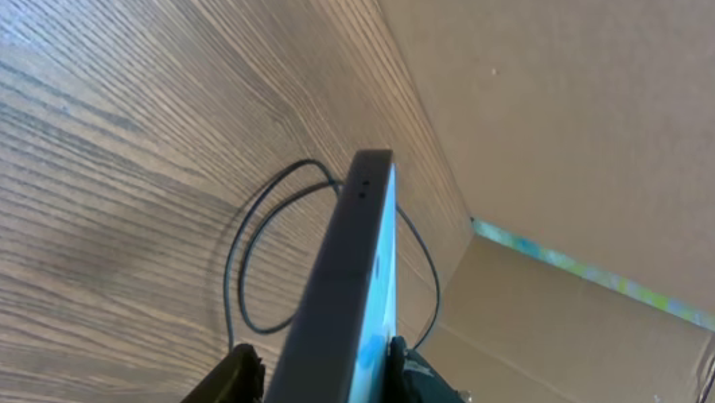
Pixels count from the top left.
Input: Estimate how far from the lens pixel column 88, row 46 is.
Output: About 0.262 meters
Input: What's the distance to pixel column 442, row 363 from the camera position?
Output: About 0.878 meters
Input: i need the depth for pixel column 517, row 256
Output: About 0.913 meters
Input: Find the real distance, not the image one, between pixel column 88, row 46 and pixel column 591, row 258.
Output: About 0.787 meters
Input: What's the z-distance of pixel column 466, row 11 from the camera?
Output: About 0.422 meters
